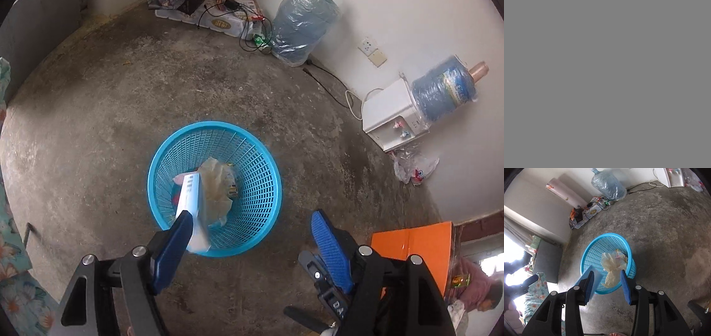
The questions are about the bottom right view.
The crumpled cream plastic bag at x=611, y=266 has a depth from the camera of 376 mm.
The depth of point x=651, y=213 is 466 mm.
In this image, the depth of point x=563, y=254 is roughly 1091 mm.
